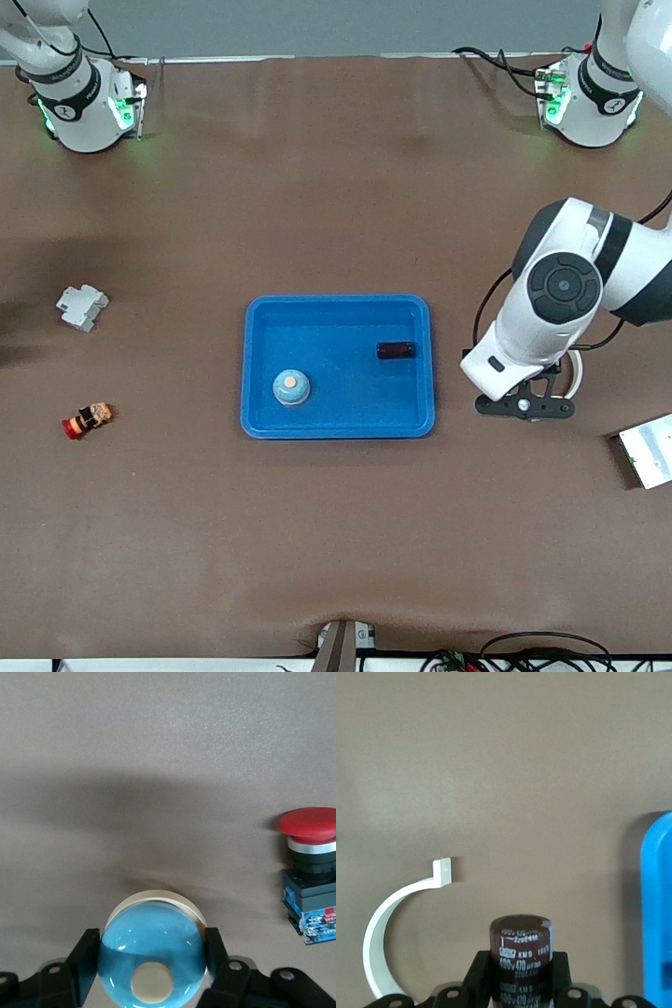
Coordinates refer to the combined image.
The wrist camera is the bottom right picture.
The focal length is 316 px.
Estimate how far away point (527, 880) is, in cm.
30.4
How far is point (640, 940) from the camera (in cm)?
30.7
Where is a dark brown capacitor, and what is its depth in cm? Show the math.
Location: (521, 957)
Edge pixels: (493, 972), (552, 970)
Apparent span = √((552 - 493)² + (972 - 970)²) = 59 px
True span ≈ 2.6 cm
Depth = focal length × true span / apparent span = 316 × 2.6 / 59 = 13.9 cm
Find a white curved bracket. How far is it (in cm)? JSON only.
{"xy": [374, 943], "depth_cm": 30.8}
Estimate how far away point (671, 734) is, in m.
0.271
